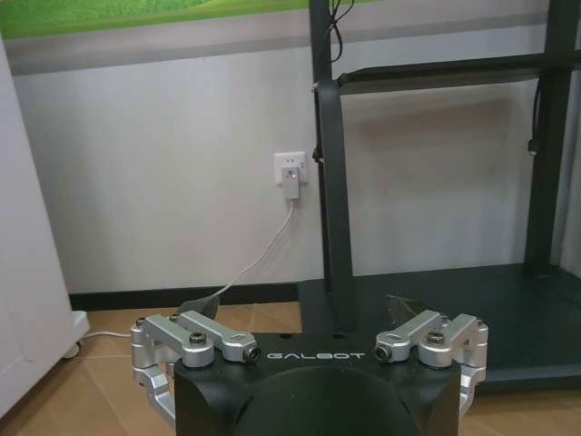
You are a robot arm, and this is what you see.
the depth at the wall socket @ (291, 159)? Roughly 95.1 cm.
I'm trying to tell which is farther from the camera, the point at (515, 335) or the point at (190, 239). My answer is the point at (190, 239).
Tell me: the point at (345, 309) or the point at (525, 29), which is nearer the camera? That would be the point at (345, 309).
Checking: how far is the point at (345, 309) from the wall socket @ (291, 159)? 43.5 cm
